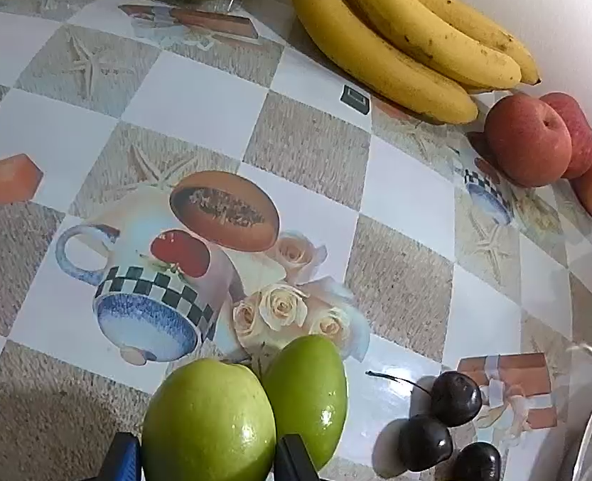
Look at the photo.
Query: What's the depth of the green fruit located at [207, 451] in this frame? A rough figure will do.
Result: 99 millimetres
Query: Which is nearer in depth, point [539, 219] or point [233, 422]?
Result: point [233, 422]
Query: Tell me the distance from the camera to point [216, 94]. A rough figure will do.
Result: 237 millimetres
Query: what depth is point [562, 430] at
A rough figure will do.
Result: 243 millimetres
